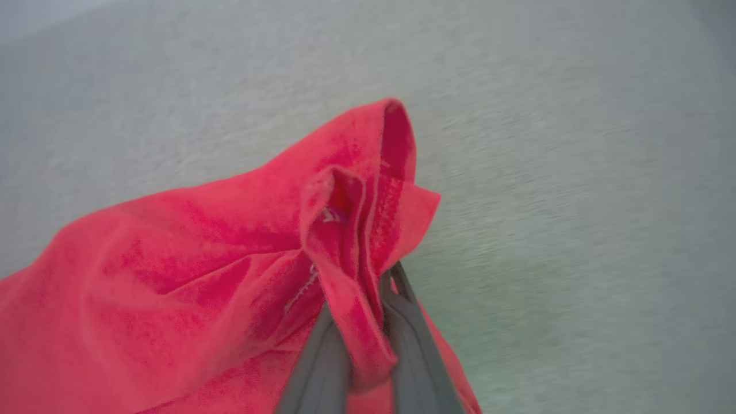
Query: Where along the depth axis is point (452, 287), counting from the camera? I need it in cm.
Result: 14.9
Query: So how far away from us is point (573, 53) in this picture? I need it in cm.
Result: 18.6
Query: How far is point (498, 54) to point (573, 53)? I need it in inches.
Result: 2.0
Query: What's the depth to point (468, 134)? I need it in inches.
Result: 6.8
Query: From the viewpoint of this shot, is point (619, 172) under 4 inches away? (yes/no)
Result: No.
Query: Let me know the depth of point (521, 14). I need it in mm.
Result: 202
